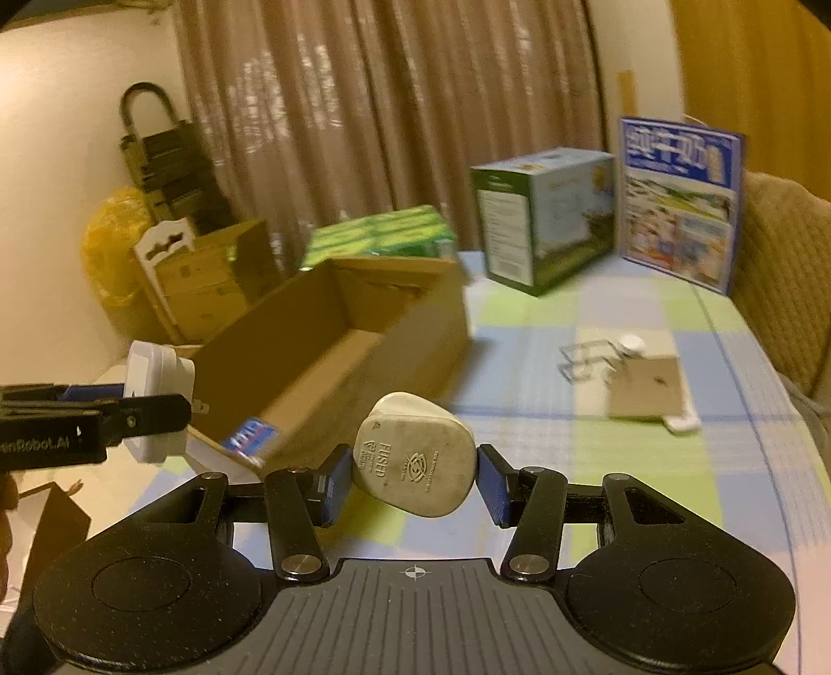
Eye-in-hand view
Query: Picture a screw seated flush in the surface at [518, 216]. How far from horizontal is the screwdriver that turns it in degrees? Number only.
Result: 0
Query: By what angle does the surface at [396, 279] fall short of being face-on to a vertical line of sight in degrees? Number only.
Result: 88
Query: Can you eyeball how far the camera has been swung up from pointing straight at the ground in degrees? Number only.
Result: 58
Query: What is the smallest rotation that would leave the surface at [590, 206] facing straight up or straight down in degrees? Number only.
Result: 90
